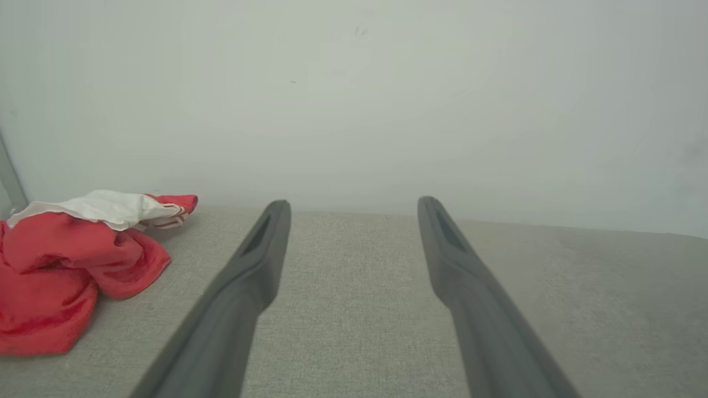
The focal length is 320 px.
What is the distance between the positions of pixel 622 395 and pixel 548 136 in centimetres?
48.1

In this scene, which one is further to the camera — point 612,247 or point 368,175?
point 368,175

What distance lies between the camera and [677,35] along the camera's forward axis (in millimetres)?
513

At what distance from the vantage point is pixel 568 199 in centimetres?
66.3

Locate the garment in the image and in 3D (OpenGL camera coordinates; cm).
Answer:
(50, 267), at (-25.0, -5.7, -26.9)

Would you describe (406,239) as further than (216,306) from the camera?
Yes

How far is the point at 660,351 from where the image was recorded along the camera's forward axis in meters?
0.281

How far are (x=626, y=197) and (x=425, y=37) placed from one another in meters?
0.563

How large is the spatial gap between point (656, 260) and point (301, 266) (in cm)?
48.6

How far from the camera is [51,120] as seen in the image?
1.900 ft

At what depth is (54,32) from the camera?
510mm

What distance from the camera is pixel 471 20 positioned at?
19.93 inches

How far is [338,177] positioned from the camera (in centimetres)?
63.2

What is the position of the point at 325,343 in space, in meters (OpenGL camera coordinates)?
(-0.024, -0.120, -0.273)

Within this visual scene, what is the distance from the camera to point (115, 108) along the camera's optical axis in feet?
1.871

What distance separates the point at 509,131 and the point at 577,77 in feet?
0.490

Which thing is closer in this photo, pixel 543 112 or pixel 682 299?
pixel 682 299

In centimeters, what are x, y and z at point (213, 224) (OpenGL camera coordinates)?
(-18.5, -3.4, -43.5)
